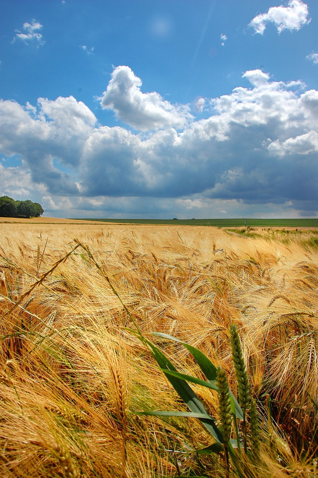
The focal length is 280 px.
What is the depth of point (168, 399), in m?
0.440
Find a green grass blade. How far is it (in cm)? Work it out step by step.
Pixel: (184, 391)
Edge pixels: (143, 337), (222, 442)
Apparent span = √((222 - 143)² + (442 - 337)²) = 131 px
Actual span ≈ 17.0 cm
Distance from the camera = focal length · actual span / apparent span = 280 · 17.0 / 131 = 36.3 cm
